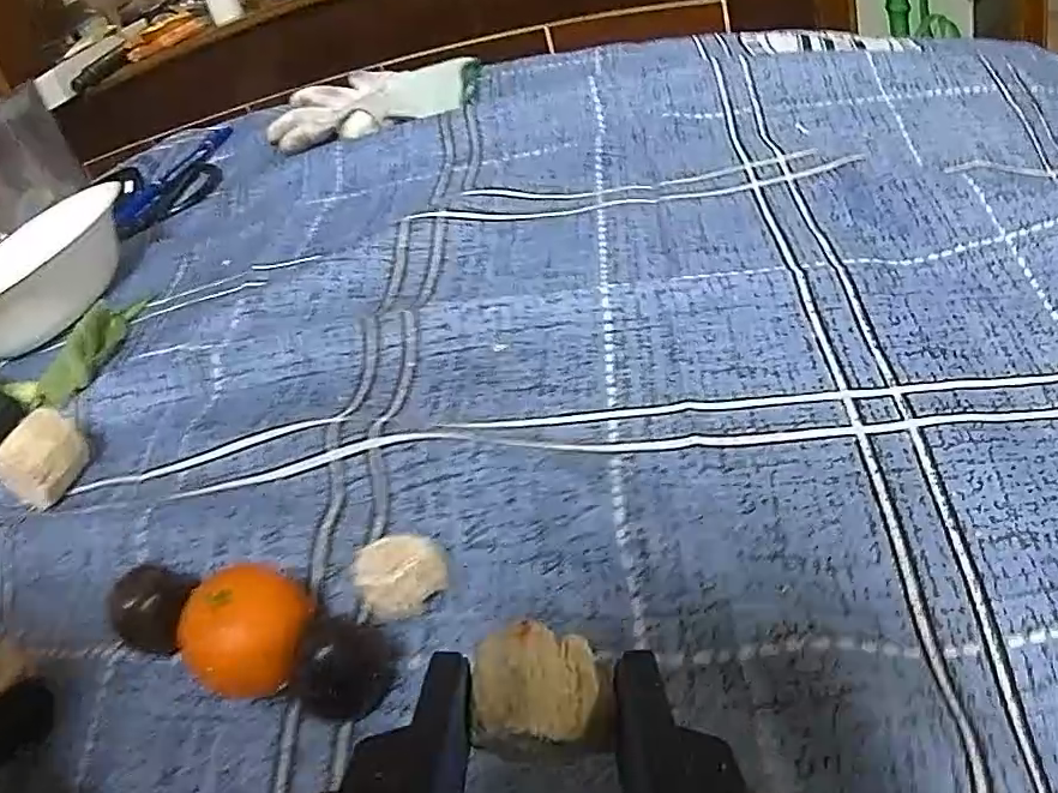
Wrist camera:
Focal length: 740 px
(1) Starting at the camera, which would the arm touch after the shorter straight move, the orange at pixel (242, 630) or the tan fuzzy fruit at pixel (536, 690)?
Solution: the tan fuzzy fruit
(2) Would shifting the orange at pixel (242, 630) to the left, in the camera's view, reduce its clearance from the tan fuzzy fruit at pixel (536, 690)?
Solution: no
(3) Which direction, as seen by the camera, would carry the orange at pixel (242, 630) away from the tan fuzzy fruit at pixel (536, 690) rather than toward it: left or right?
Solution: left
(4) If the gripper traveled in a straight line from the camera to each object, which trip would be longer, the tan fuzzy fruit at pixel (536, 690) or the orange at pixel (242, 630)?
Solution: the orange
